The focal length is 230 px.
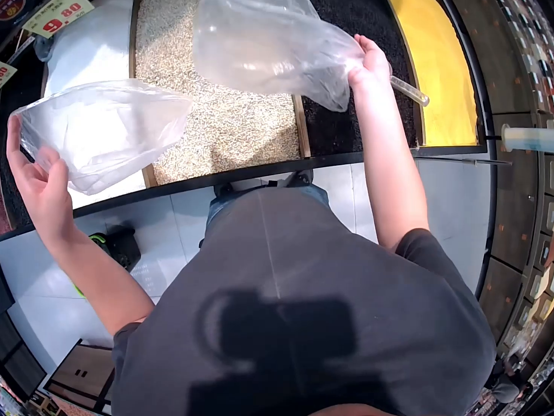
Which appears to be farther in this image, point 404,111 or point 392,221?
point 404,111

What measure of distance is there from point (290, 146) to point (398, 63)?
16.70 inches

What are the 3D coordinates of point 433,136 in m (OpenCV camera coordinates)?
(0.506, -0.234, 0.597)

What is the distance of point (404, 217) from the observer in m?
0.304

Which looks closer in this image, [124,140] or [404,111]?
[124,140]

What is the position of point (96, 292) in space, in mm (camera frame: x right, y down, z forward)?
(-247, 114, 230)

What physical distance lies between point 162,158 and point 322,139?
424 mm

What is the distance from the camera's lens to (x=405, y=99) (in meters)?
0.555

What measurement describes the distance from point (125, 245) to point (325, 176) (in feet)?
4.865

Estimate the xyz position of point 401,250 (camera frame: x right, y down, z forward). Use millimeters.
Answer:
(168, 56, 275)

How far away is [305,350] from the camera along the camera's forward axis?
0.161 metres

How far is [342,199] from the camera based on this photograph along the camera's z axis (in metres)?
1.523

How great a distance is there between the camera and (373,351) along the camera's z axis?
150 mm

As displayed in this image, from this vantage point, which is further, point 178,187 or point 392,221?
point 178,187

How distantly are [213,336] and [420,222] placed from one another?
0.312 meters

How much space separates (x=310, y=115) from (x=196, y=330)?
527 millimetres

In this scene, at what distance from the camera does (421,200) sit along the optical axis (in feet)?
1.026

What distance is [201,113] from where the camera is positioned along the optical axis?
500mm

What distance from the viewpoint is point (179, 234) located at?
58.47 inches

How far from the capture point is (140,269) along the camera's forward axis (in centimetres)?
152.2

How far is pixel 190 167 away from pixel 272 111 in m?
0.255
